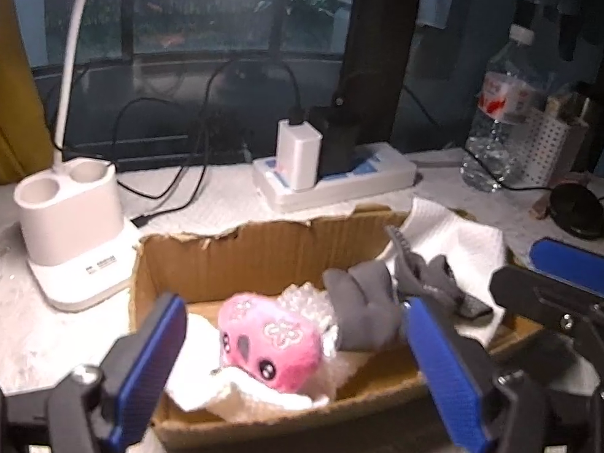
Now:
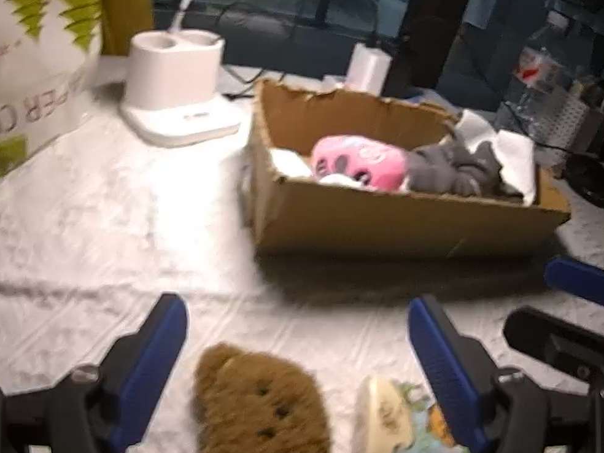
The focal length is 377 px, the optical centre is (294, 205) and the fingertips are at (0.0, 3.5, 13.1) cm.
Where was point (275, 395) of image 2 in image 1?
out of view
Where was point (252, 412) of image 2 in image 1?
out of view
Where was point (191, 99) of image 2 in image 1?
[93, 242]
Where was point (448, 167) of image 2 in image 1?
[390, 302]
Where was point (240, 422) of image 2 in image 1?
out of view
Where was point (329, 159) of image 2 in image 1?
[231, 338]
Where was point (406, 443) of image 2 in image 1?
out of view
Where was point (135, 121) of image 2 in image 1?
[40, 282]
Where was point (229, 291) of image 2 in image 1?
out of view
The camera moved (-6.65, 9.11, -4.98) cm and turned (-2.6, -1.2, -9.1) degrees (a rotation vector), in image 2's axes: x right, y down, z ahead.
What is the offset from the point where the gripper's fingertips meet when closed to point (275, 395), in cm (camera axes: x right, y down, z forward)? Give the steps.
Same point in image 1: out of view, so can't triangulate
Depth by eye: about 13.5 cm
Right of the camera: about -0.8 cm
Down from the camera: about 7.5 cm
From the fingertips = (right, down, depth) - fingertips = (-0.8, 7.5, 13.5) - (0.0, 3.5, 13.1) = (-0.8, 4.0, 0.4) cm
Between the fingers? no
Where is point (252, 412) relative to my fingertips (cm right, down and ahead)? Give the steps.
Same point in image 1: out of view, so can't triangulate
Depth by eye: about 12.8 cm
Right of the camera: about -1.6 cm
Down from the camera: about 8.0 cm
From the fingertips = (right, down, depth) - fingertips = (-1.6, 8.0, 12.8) - (0.0, 3.5, 13.1) = (-1.6, 4.5, -0.3) cm
Between the fingers? no
